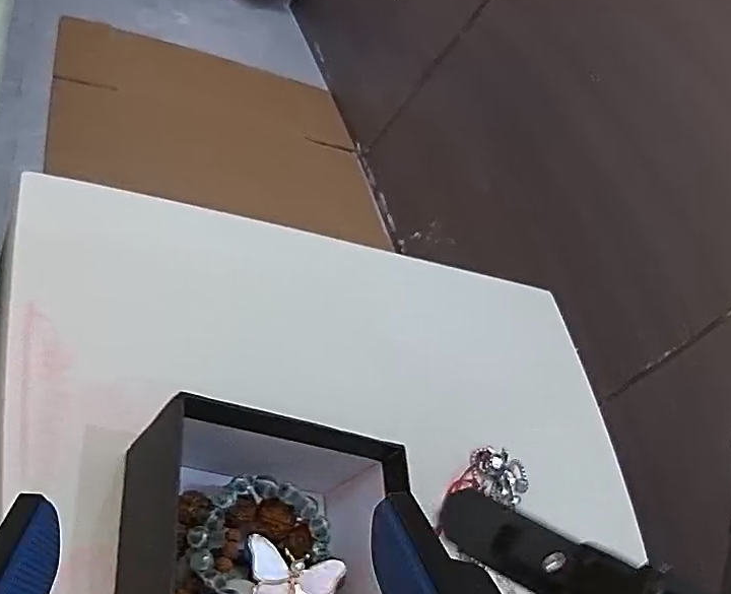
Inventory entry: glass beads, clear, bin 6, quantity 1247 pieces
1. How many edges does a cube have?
Twelve edges
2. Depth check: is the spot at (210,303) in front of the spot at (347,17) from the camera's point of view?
yes
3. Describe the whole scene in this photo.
A gripper is held over a white surface with an open, dark-rimmed box that contains beaded jewellery and a butterfly-shaped ornament. A shiny, flower-like ornament lies outside the box to the right. Behind the white surface are a flat piece of cardboard and a dark tiled floor.
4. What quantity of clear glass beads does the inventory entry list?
1247 pieces
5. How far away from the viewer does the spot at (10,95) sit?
around 91.8cm
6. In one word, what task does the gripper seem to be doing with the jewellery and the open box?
Sorting
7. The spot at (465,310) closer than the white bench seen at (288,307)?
no
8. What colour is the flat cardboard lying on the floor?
The cardboard is brown.
